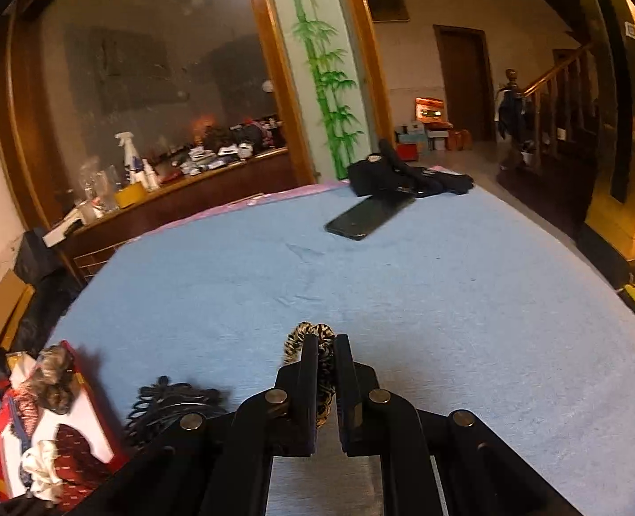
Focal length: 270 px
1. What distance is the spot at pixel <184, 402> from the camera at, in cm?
around 17.4cm
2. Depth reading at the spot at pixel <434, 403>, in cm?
around 17.0cm
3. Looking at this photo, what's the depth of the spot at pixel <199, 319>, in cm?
around 31.0cm
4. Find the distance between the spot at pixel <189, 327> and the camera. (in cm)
around 30.1cm
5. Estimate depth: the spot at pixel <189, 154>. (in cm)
around 79.8cm
